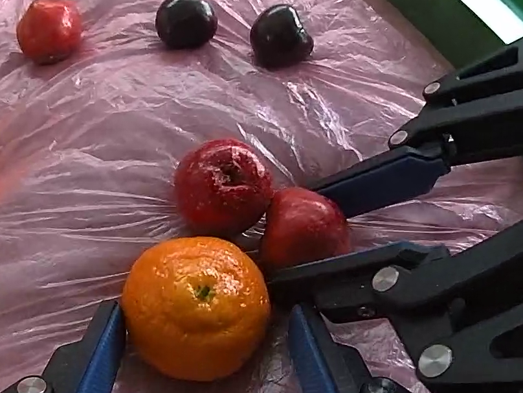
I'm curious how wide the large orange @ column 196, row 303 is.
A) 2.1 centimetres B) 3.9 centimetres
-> B)
